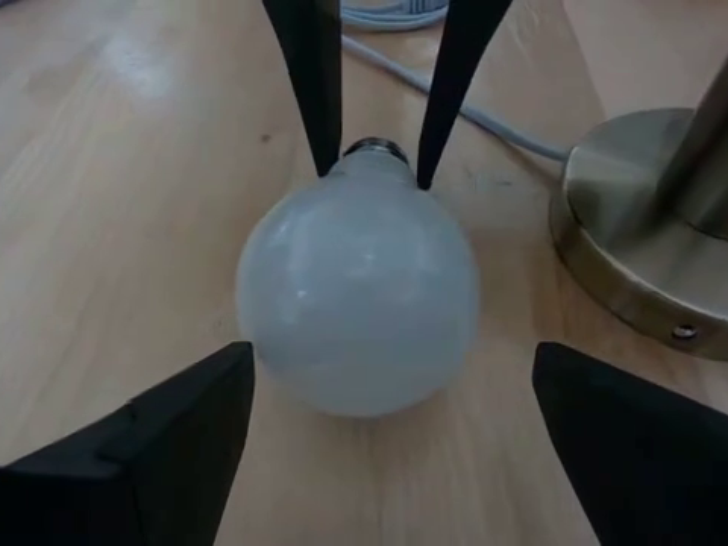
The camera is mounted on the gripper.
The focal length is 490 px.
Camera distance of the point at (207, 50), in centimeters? 26.3 centimeters
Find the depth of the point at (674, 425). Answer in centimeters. 6.9 centimeters
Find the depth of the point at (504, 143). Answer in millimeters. 202 millimeters
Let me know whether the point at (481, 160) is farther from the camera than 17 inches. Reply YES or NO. NO
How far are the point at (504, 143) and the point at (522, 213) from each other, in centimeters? 4.0 centimeters
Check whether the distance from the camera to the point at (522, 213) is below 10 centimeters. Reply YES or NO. NO
